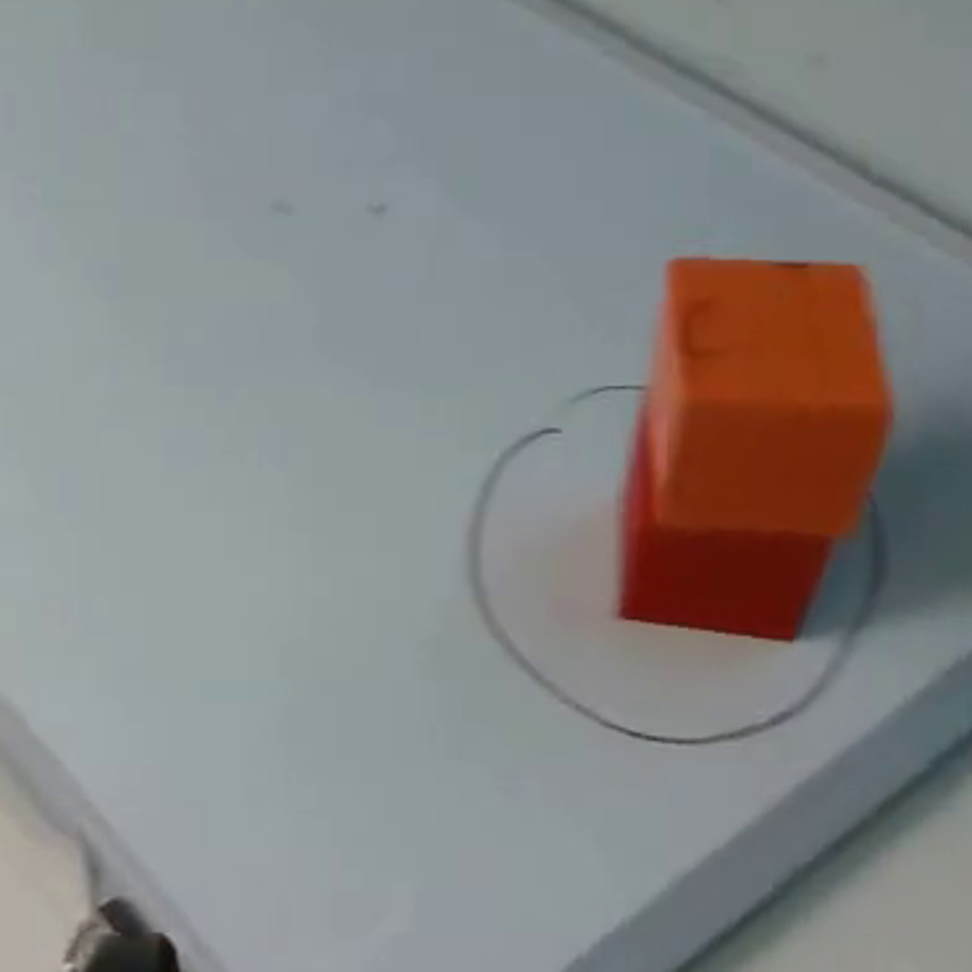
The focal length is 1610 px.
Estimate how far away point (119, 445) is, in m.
0.539
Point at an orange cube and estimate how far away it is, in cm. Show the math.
Position in the image: (768, 384)
Endpoints: (763, 532), (774, 264)
Size in pixels = √((774 - 763)² + (532 - 264)²) = 268 px
Real size ≈ 7.0 cm
Depth = focal length × real size / size in pixels = 1610 × 7.0 / 268 = 42.1 cm
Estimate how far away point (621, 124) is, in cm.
62.7
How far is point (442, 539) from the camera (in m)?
0.504
